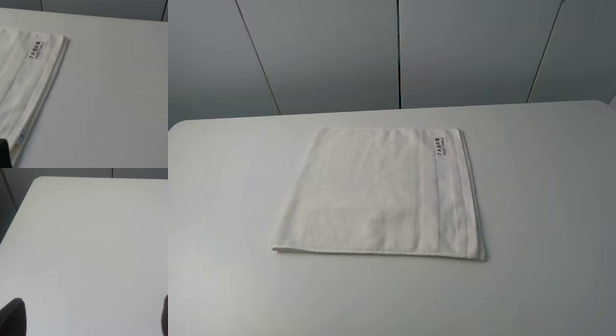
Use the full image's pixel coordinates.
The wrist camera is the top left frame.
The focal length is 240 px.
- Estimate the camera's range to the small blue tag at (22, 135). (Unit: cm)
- 41.3 centimetres from the camera.
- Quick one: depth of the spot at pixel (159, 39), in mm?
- About 587 millimetres from the camera.
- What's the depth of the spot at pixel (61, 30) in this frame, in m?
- It's about 0.611 metres away.
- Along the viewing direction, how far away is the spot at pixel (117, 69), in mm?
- Close to 521 millimetres.
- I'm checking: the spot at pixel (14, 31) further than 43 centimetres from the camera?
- Yes
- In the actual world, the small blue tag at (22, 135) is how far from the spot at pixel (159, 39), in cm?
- Estimated: 39.0 centimetres.
